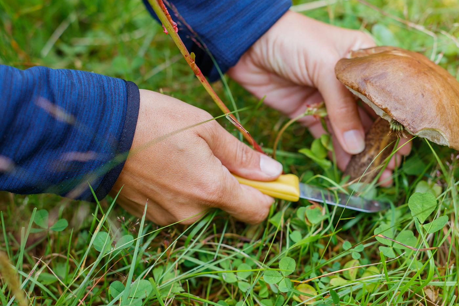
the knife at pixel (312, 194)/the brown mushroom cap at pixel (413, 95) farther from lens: The knife.
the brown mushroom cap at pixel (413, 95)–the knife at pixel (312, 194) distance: 10.1 cm.
